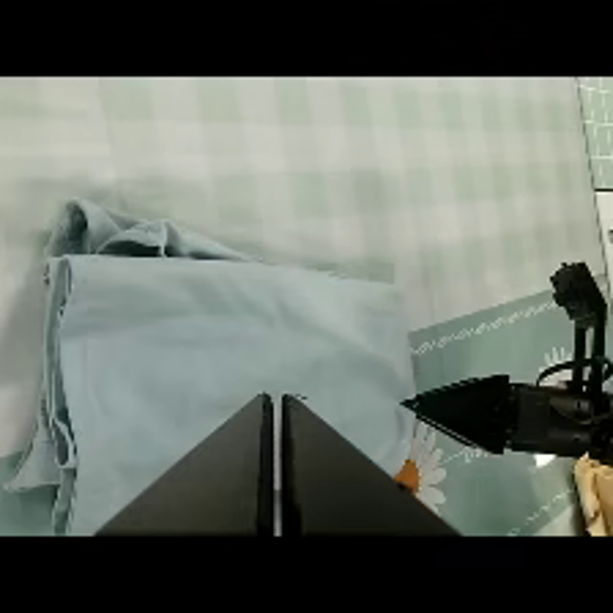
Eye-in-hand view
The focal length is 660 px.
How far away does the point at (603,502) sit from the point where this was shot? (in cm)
80.6

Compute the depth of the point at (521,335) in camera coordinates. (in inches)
29.7

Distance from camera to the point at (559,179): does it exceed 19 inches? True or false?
True.

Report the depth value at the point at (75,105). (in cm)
42.0

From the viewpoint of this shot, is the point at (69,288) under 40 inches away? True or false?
True.

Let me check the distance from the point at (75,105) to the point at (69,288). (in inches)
4.8

